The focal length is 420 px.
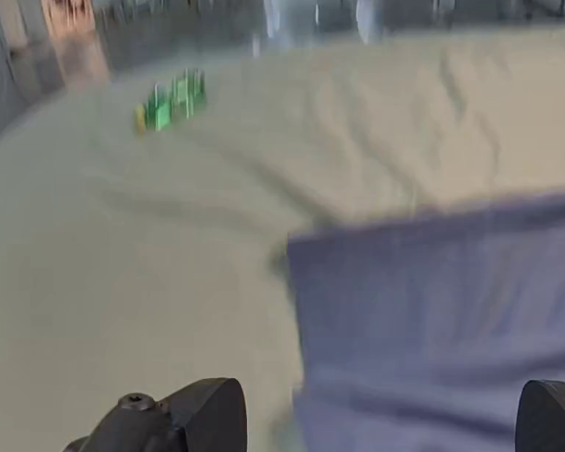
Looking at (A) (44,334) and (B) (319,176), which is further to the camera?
(B) (319,176)

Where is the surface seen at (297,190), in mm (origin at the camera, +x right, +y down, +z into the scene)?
(17, -41, 492)

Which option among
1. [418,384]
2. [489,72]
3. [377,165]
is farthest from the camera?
[489,72]

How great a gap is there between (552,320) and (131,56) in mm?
4299

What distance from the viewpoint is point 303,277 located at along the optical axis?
1.246ft

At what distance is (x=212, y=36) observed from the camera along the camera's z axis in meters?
3.738

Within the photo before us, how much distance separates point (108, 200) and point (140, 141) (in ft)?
0.575

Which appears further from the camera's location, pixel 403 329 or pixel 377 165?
pixel 377 165

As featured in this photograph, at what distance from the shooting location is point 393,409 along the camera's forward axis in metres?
0.269

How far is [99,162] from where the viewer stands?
2.227ft

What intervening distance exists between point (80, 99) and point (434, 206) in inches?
39.40

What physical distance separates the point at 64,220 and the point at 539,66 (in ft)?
2.925

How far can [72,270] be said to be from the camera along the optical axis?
1.520 feet

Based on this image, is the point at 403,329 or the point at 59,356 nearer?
the point at 403,329

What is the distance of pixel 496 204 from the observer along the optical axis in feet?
1.329

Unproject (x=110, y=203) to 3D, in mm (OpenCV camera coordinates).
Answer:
(-242, -28, 562)

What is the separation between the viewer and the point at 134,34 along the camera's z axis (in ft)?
15.656

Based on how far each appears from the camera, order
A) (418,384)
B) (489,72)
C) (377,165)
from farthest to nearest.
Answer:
(489,72), (377,165), (418,384)

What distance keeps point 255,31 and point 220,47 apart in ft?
1.472

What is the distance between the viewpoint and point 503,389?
0.254m

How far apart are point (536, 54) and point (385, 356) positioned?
809 millimetres

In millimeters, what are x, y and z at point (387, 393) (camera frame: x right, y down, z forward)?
(70, 122, 279)

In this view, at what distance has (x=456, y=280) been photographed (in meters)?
0.339
